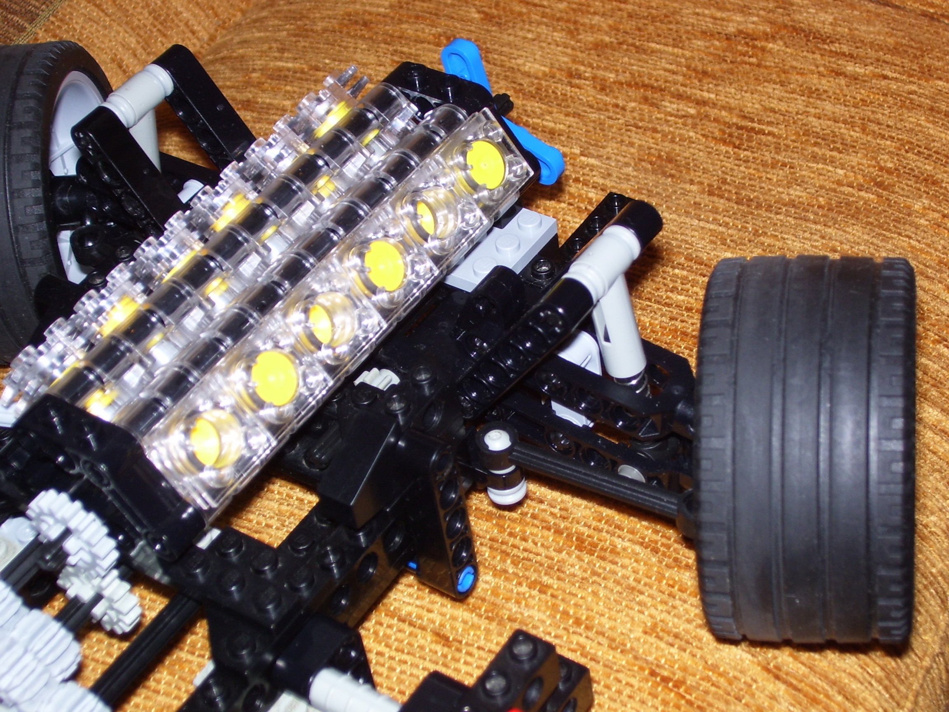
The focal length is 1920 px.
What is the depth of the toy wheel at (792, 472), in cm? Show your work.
Opposite edges: (804, 255), (804, 643)
Actual span ≈ 6.9 cm
Span in the image = 643 − 255 = 388 px
Distance = focal length × actual span ÷ span in the image = 1920 × 6.9 ÷ 388 = 34.1 cm
